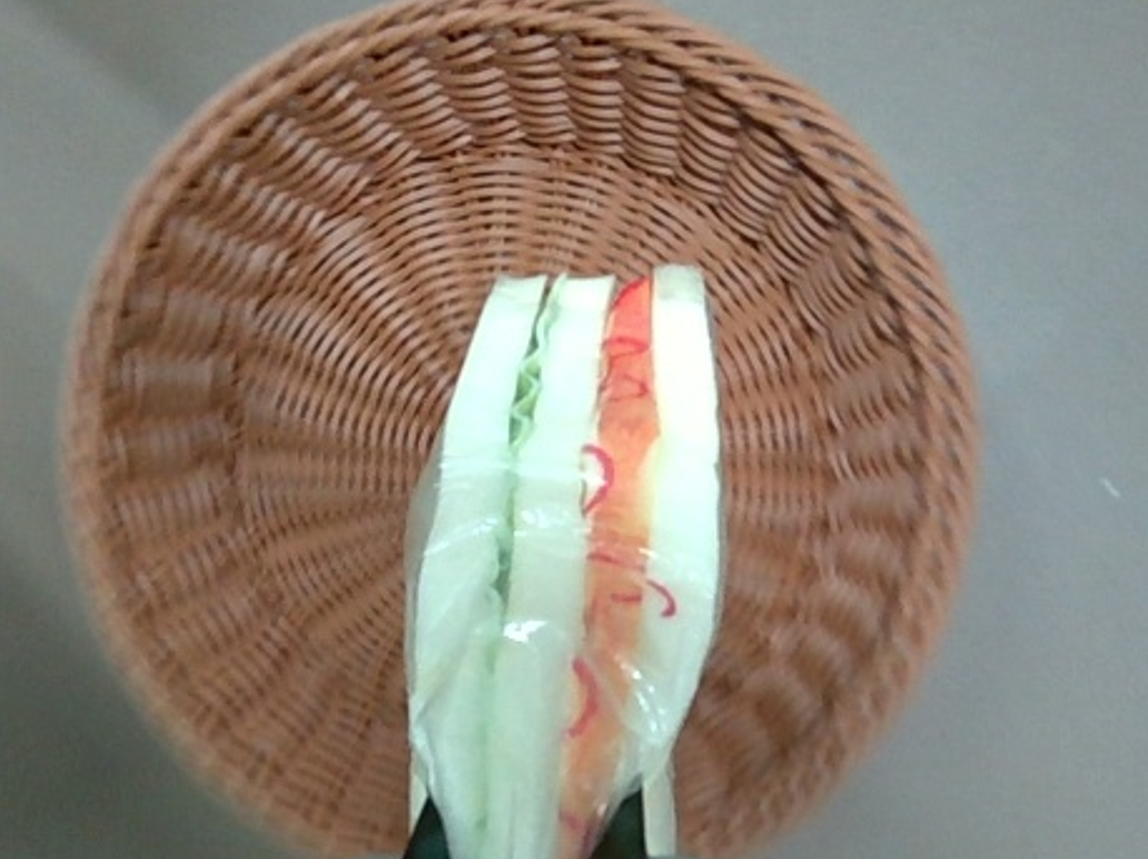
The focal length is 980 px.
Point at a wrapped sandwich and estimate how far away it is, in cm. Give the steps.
Location: (557, 617)
Edges: (407, 677), (700, 677)
Span in pixels = 700 - 407 = 293 px
True span ≈ 4.5 cm
Distance from the camera = focal length * true span / span in pixels = 980 * 4.5 / 293 = 15.1 cm
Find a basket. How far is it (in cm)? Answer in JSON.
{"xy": [259, 467], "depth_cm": 35.7}
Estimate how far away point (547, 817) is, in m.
0.134
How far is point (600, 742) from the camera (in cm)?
14.2
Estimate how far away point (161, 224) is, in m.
0.310
